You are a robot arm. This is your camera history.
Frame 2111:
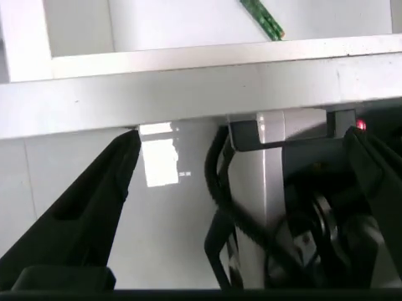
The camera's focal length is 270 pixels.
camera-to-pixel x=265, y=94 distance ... 130 millimeters
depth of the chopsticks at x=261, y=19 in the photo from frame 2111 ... 260 millimeters
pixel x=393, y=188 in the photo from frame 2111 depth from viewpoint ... 88 millimeters
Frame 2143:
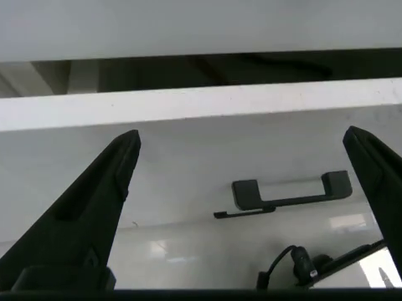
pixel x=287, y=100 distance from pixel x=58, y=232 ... 104 millimeters
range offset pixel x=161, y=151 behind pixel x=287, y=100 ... 24 millimeters
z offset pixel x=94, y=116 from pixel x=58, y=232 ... 43 millimeters
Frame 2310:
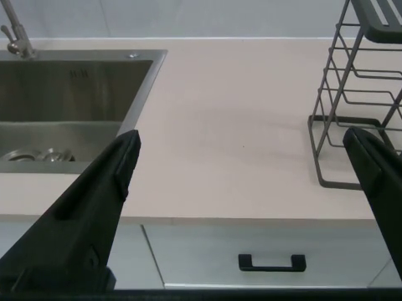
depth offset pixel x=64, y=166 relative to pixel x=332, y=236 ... 55 millimeters
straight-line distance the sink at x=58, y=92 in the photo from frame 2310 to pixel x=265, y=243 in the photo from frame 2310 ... 616 millimeters
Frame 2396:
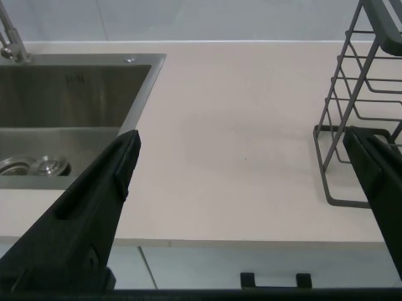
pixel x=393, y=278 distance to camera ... 368 millimeters
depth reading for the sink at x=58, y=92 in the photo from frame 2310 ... 708 millimeters
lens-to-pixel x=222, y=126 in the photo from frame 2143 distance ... 131 millimeters
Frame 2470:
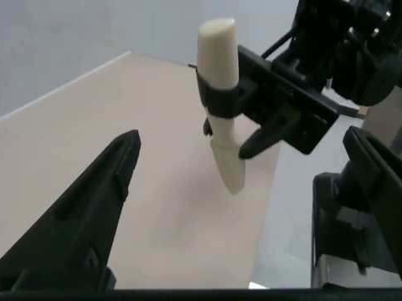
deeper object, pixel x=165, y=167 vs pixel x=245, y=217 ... pixel x=165, y=167
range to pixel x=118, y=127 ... 660 millimeters
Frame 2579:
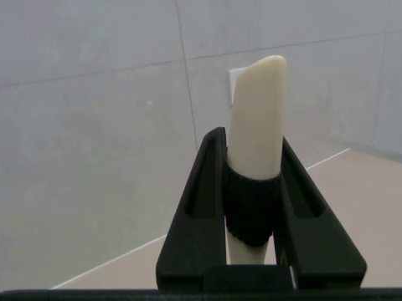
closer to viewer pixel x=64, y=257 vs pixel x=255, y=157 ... pixel x=255, y=157
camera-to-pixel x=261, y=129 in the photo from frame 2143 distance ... 137 millimeters
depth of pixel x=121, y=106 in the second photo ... 125 millimeters
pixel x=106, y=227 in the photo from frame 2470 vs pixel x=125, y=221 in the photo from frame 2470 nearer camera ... pixel x=106, y=227 in the photo from frame 2470
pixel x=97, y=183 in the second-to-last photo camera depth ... 98 millimeters
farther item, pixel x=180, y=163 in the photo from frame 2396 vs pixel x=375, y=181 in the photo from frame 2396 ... pixel x=180, y=163 in the photo from frame 2396
